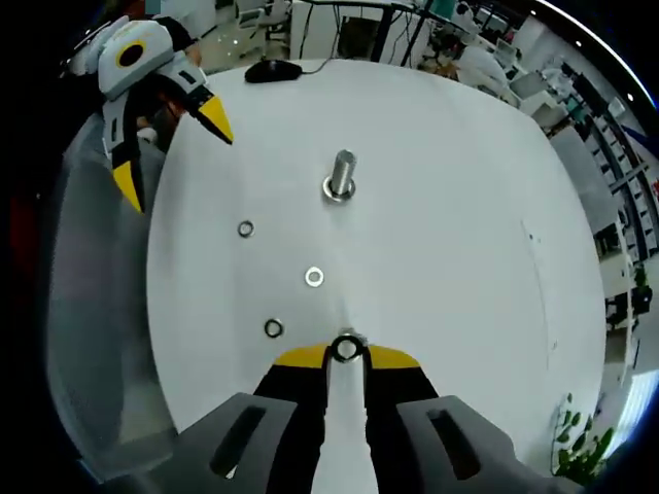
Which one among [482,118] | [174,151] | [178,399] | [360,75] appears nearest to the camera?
[178,399]

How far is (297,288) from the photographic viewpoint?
20.7cm

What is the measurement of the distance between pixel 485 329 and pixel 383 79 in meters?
0.485

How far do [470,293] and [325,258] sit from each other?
0.180m

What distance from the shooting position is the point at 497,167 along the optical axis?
0.315m

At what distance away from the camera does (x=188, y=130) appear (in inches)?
9.89

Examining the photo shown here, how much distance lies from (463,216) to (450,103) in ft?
1.025

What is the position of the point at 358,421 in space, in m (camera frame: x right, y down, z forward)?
(0.022, 0.174, 0.173)

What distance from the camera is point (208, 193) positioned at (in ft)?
0.734

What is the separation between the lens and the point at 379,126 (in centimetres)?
29.1

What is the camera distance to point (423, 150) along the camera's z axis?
288 millimetres

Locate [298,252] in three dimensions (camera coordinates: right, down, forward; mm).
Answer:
(-40, 1, 218)

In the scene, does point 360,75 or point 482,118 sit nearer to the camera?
point 360,75

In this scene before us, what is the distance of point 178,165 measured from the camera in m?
0.231

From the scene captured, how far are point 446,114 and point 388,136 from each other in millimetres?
185

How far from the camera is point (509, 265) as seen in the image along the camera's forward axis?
9.92 inches

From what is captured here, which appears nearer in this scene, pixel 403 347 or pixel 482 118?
pixel 403 347
